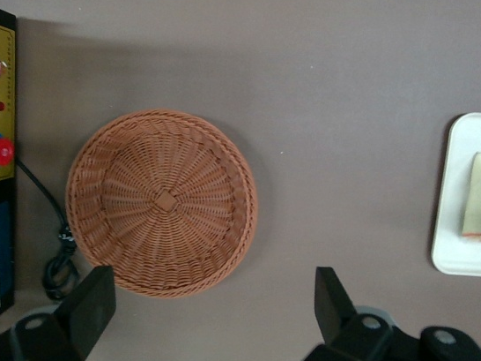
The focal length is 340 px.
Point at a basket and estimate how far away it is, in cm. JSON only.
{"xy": [163, 206], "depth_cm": 55.6}
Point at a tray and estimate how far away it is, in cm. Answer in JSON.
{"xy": [476, 131], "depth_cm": 53.8}
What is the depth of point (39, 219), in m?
0.58
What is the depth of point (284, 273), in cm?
58.3
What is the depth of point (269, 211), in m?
0.57
